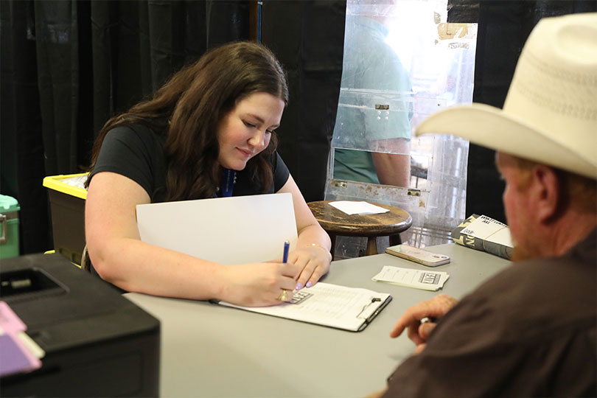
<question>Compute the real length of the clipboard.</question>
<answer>0.34 m</answer>
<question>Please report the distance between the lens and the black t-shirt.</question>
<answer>1.93 m</answer>
